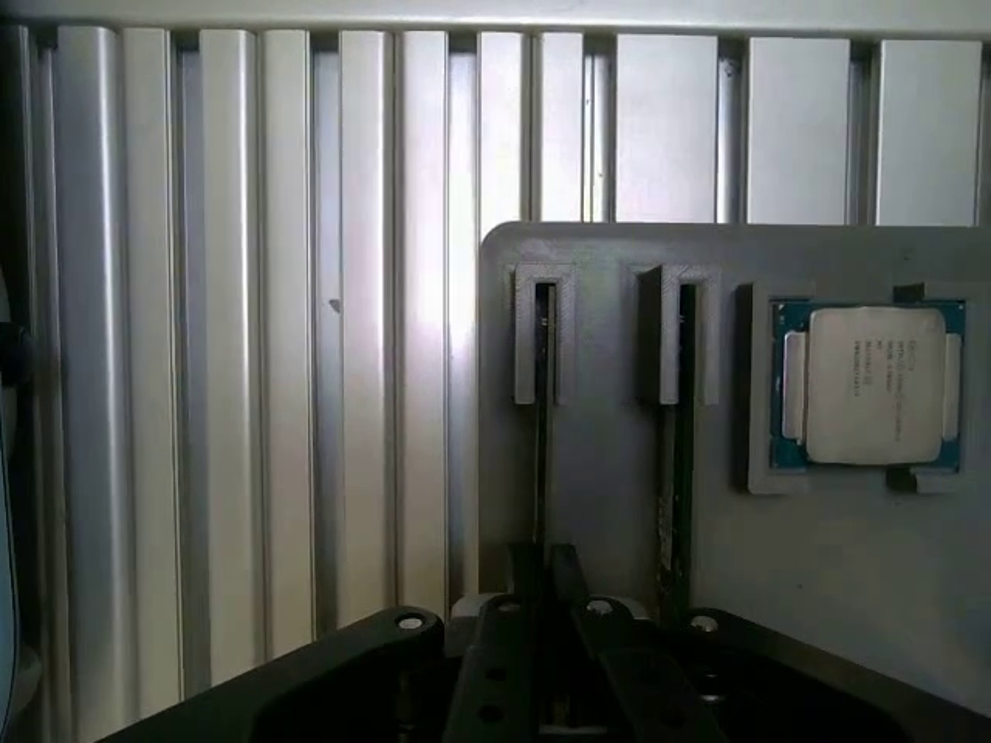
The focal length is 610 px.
Which way must the grey parts tray at pixel (861, 564) move to be centred horizontally in the photo, right or left?
A: left B: right
=> A: left
Is the 2 cm opening of the gripper too small for the square silver processor?
A: Yes B: No
=> A: Yes
If someone slid the square silver processor over to the grey parts tray at pixel (861, 564), would it travel up or down in the frame?
A: up B: down
=> B: down
Horizontal centring check: should the square silver processor move left or right, with the camera held still?
A: right B: left
=> B: left
